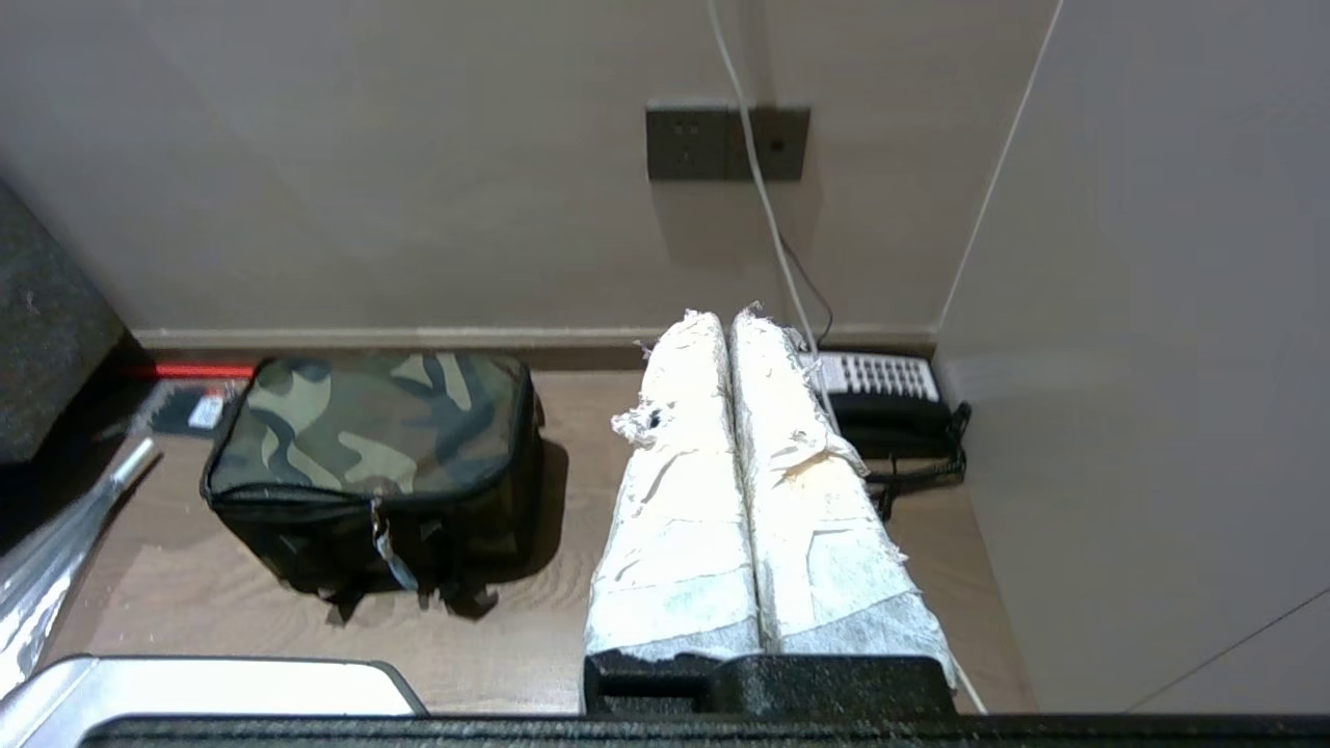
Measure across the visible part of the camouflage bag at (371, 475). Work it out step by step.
Actual size ~ 27.1 cm
Edge pixels: (368, 358), (375, 590)
Size in pixels = sqrt((375 - 368)**2 + (590 - 358)**2) = 232 px
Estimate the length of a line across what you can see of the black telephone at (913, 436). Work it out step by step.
Actual size ~ 20.5 cm
Edge pixels: (873, 353), (936, 485)
Size in pixels = sqrt((936 - 873)**2 + (485 - 353)**2) = 146 px
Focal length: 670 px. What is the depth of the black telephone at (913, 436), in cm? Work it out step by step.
Distance = focal length * actual size / size in pixels = 670 * 20.5 / 146 = 94.1 cm
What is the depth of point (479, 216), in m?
0.814
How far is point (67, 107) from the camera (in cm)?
71.0
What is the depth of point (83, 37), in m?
0.657
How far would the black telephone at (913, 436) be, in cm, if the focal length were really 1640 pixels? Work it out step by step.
Distance = focal length * actual size / size in pixels = 1640 * 20.5 / 146 = 230.3 cm
